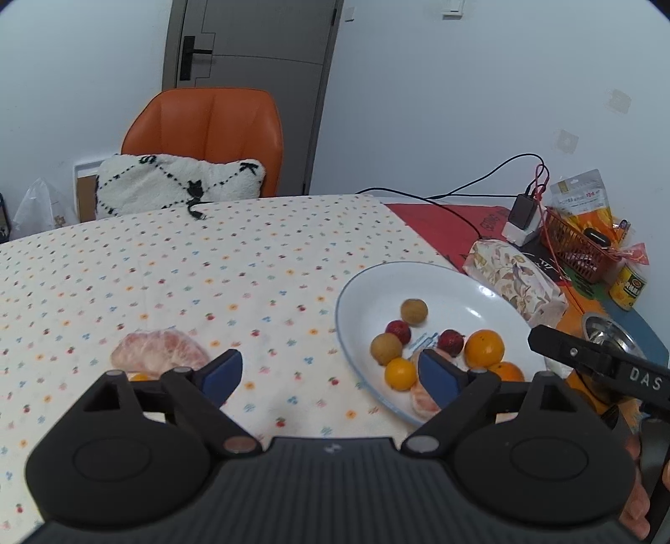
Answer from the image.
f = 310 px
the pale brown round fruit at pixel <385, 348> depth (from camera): 24 cm
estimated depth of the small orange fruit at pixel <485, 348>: 25 cm
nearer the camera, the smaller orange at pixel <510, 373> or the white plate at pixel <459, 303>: the smaller orange
